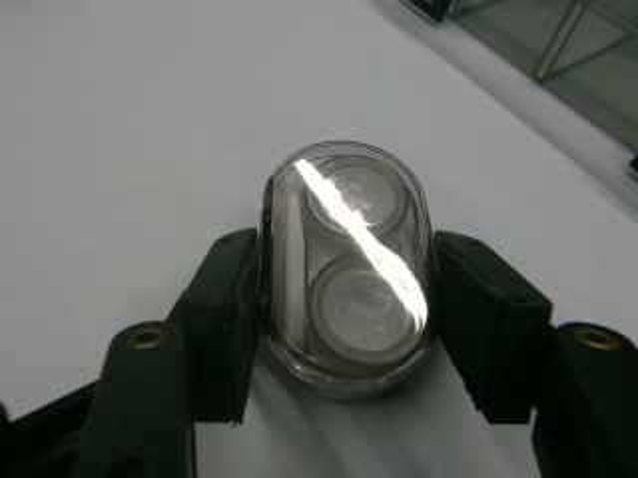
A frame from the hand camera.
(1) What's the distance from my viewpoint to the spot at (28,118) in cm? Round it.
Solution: 14 centimetres.
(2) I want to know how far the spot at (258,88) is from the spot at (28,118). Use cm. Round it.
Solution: 8 centimetres.
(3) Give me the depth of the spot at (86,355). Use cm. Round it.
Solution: 10 centimetres.
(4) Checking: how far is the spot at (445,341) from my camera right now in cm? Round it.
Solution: 9 centimetres.
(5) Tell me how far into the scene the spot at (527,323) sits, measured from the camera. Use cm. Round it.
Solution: 7 centimetres.
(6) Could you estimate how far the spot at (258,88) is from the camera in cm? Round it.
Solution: 16 centimetres.
